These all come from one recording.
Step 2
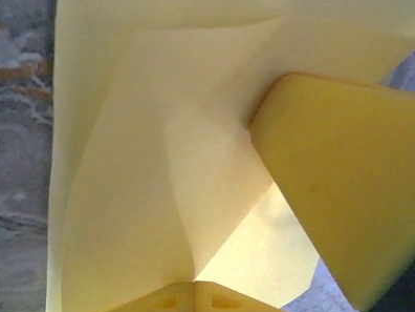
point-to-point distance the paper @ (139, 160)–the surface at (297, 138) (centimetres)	2.9
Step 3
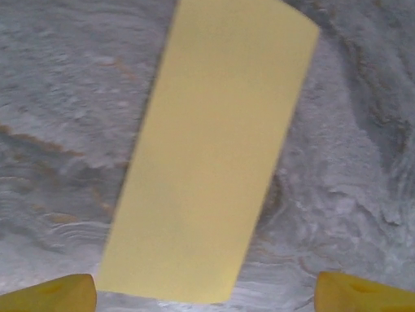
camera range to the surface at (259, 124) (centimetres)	21.5
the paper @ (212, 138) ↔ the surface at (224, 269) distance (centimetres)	9.5
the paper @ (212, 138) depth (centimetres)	19.9
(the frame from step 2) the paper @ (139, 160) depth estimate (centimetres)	6.9
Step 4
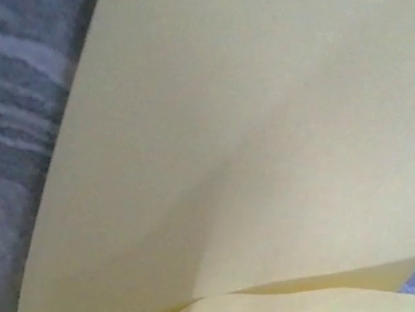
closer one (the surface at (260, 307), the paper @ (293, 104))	paper @ (293, 104)
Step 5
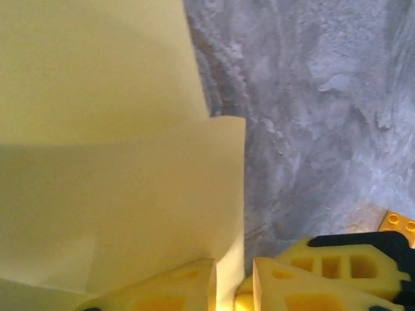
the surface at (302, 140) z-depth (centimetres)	13.5
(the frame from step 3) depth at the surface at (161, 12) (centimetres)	17.1
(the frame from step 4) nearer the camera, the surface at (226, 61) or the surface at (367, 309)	surface at (226, 61)
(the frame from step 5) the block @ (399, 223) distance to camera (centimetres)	29.2
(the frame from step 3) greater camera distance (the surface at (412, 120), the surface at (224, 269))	surface at (412, 120)
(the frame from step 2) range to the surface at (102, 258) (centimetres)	7.6
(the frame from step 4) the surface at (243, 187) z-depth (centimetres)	7.4
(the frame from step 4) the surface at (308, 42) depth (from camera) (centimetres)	6.5
